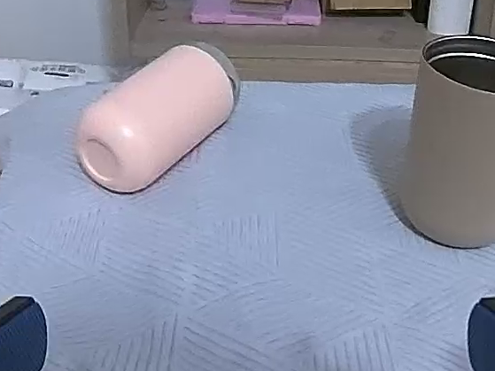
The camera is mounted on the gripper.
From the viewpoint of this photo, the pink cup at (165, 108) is 40.2cm away.
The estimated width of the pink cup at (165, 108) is 5.9cm.
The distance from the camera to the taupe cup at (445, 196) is 35.0cm.
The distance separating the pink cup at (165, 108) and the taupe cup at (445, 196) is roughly 17.4cm.
